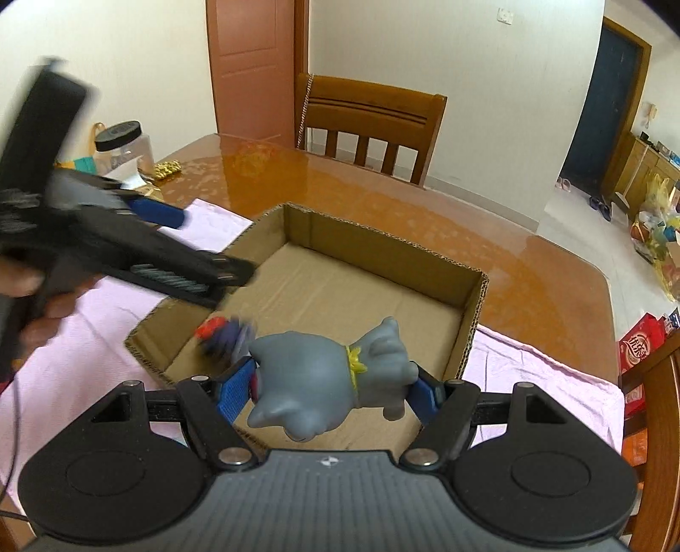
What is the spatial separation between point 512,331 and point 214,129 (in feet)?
5.300

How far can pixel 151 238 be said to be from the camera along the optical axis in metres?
0.134

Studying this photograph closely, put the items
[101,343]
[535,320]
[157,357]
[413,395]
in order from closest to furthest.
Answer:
1. [413,395]
2. [157,357]
3. [101,343]
4. [535,320]

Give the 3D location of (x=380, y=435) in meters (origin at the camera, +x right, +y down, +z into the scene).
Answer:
(0.044, 0.123, 0.249)

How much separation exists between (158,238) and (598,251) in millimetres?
2663

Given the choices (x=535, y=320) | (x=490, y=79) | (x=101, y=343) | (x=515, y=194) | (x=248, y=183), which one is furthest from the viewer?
(x=515, y=194)

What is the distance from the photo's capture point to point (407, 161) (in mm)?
1936

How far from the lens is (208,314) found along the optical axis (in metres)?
0.322

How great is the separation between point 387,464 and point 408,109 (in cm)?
79.5

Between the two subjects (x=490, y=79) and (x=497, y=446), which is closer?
(x=497, y=446)

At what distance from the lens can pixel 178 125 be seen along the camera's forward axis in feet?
3.989

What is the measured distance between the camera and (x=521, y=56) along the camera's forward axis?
1117mm

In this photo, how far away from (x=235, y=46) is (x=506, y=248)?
1.745 meters

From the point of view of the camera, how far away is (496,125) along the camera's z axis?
150.1cm

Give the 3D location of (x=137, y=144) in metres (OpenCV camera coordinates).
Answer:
(-0.330, -0.253, 0.429)

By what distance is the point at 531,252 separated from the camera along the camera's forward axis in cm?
44.5

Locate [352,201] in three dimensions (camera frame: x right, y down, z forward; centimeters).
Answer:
(4.0, -14.8, 50.3)

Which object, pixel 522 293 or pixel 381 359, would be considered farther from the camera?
pixel 522 293

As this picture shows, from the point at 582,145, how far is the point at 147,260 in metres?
4.001

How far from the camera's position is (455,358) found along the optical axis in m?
0.267

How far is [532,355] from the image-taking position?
0.313 metres

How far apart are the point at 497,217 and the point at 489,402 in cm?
51.6

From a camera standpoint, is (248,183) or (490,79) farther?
(490,79)
